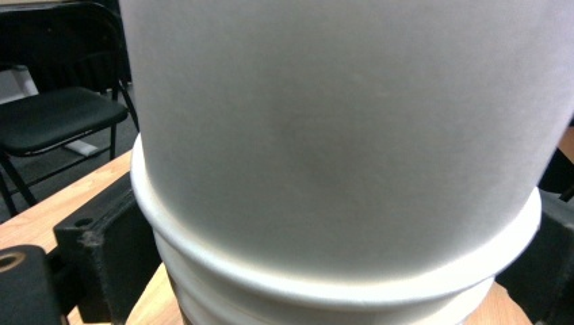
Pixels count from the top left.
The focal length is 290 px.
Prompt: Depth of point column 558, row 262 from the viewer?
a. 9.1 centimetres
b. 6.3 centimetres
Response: b

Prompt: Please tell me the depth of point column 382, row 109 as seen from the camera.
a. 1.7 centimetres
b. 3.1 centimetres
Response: b

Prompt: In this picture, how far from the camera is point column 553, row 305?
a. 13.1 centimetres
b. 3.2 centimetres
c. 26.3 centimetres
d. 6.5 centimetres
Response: d

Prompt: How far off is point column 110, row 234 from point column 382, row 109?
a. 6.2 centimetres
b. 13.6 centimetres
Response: a

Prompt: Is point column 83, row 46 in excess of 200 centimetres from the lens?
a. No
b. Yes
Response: a

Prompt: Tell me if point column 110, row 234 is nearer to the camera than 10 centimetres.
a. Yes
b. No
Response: a

